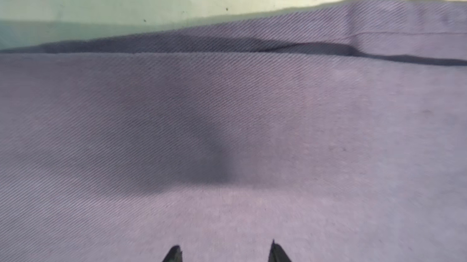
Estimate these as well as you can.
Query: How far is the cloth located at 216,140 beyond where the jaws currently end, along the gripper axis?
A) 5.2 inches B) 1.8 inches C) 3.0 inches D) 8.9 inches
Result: B)
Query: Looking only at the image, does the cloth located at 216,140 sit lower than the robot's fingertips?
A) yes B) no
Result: B)
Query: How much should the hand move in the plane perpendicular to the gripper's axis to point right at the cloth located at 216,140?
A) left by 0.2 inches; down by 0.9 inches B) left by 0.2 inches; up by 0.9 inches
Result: B)
